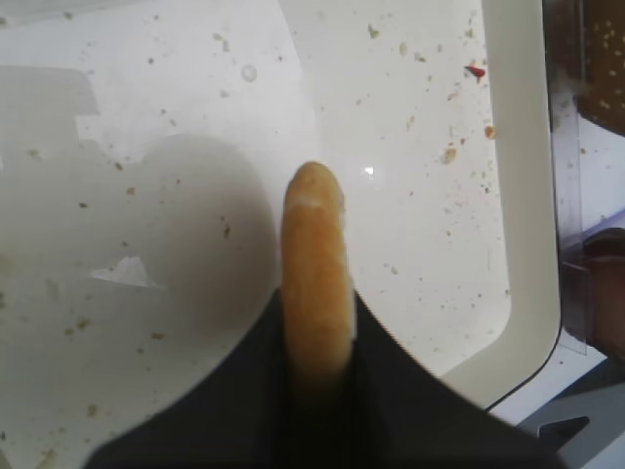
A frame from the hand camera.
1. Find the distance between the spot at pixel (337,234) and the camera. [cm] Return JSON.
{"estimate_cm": 9.3}
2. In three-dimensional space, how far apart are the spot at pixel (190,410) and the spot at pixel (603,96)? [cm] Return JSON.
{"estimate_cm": 21.3}
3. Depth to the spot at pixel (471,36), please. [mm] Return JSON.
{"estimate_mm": 217}
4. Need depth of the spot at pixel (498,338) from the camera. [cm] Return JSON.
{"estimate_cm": 26.6}
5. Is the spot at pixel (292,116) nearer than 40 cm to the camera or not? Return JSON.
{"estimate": true}
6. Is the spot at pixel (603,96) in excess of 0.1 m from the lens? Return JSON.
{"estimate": true}
